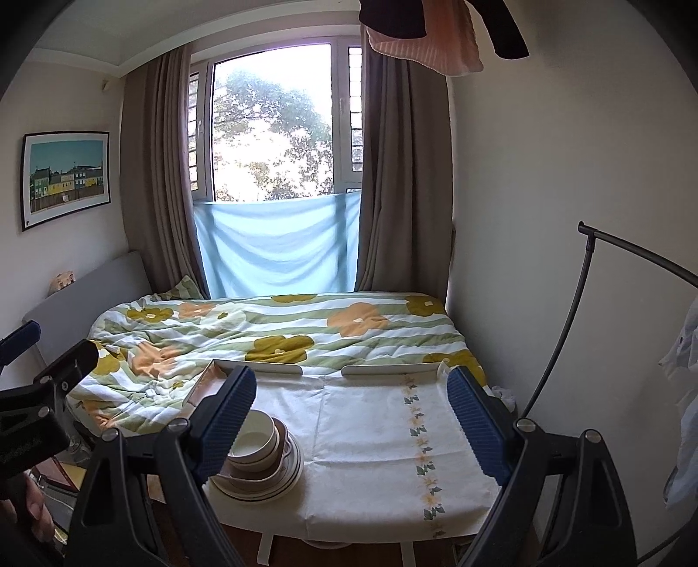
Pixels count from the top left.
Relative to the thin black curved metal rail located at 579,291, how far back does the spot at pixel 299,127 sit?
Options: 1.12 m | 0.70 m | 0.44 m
1.12 m
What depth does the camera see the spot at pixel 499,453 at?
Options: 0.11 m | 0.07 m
0.07 m
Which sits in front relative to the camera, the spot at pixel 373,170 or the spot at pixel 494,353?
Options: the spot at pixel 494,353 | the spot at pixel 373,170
the spot at pixel 494,353
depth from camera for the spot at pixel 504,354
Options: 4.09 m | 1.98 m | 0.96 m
0.96 m
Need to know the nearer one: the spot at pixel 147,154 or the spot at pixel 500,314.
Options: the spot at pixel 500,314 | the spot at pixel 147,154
the spot at pixel 500,314
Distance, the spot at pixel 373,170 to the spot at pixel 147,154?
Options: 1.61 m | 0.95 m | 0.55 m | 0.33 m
1.61 m
